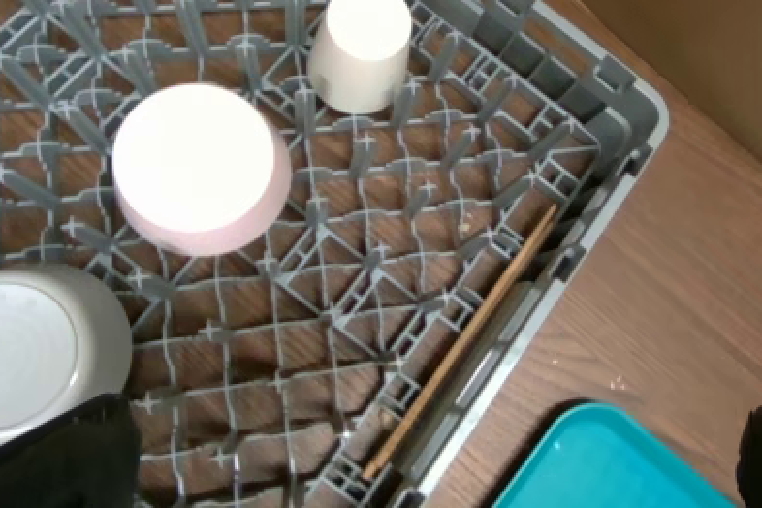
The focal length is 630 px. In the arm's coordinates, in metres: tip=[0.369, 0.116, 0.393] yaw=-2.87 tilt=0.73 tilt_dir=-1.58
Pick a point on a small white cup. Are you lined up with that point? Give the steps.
Small white cup: pixel (20, 349)
Going straight down, the gripper lands at: (315, 373)
Gap right in the image ~ -0.168 m
Gap up in the image ~ 0.014 m
Image right, in the arm's axes = (cos(yaw), sin(yaw)) = (cos(-2.87), sin(-2.87)) = (-0.963, -0.268)
Image up, in the arm's axes = (-sin(yaw), cos(yaw)) = (0.268, -0.963)
Move = gap right * image right + gap up * image up = -0.168 * (-0.963, -0.268) + 0.014 * (0.268, -0.963) = (0.166, 0.032) m
Goal = tip + move = (0.369, 0.116) + (0.166, 0.032) = (0.535, 0.148) m
Length of the move = sqrt(0.166**2 + 0.032**2) = 0.169 m
Lined up (within 0.02 m)? 0.169 >= 0.02, so no
